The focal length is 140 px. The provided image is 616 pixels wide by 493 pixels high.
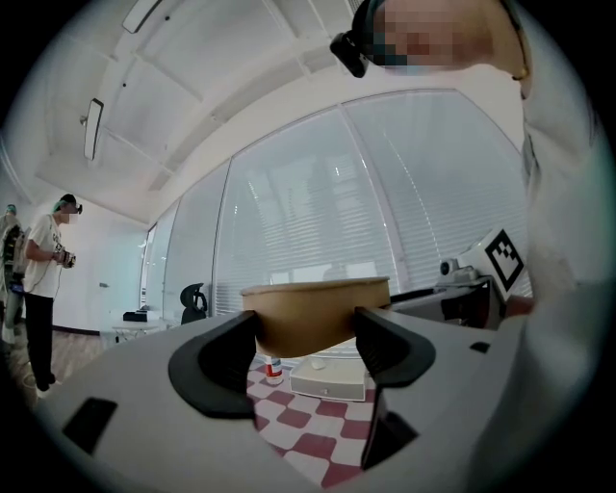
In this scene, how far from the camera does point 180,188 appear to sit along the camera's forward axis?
1716 millimetres

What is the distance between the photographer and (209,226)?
1.067 metres

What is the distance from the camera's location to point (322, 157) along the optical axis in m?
0.797

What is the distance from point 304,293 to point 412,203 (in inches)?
27.19

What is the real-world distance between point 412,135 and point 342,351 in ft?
3.842

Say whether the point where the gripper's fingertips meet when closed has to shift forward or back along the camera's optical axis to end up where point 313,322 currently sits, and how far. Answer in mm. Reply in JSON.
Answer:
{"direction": "back", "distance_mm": 30}

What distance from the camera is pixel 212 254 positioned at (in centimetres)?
96.1

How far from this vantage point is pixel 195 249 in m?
1.079

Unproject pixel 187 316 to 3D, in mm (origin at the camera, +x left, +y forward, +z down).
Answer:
(814, 764, 502)

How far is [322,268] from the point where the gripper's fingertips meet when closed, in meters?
0.537

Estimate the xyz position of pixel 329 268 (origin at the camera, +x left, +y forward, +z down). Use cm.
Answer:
(-10.1, 62.9, 11.1)

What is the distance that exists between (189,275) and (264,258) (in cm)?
84.5

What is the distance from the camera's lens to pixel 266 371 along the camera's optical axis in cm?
43.6

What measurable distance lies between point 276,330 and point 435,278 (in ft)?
2.102

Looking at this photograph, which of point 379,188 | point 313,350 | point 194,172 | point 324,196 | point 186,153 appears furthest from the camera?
point 186,153

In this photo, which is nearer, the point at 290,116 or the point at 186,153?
the point at 290,116

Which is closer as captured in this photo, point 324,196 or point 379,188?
point 379,188

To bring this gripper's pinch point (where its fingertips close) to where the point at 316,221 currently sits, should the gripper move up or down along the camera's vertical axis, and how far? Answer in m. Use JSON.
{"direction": "up", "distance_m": 0.158}

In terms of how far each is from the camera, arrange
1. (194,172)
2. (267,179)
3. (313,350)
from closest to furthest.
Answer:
(313,350)
(267,179)
(194,172)

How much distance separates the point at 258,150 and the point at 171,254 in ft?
4.800

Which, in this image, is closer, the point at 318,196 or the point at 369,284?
the point at 369,284

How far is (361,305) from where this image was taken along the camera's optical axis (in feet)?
0.320

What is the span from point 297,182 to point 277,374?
0.936 metres

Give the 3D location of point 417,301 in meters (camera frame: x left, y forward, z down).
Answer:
(-0.094, 0.102, 0.050)

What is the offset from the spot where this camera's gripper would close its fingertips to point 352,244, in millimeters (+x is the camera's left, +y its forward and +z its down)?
(-193, 504, -49)

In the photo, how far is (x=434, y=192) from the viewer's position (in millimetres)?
515

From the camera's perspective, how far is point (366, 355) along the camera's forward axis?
7.2 centimetres
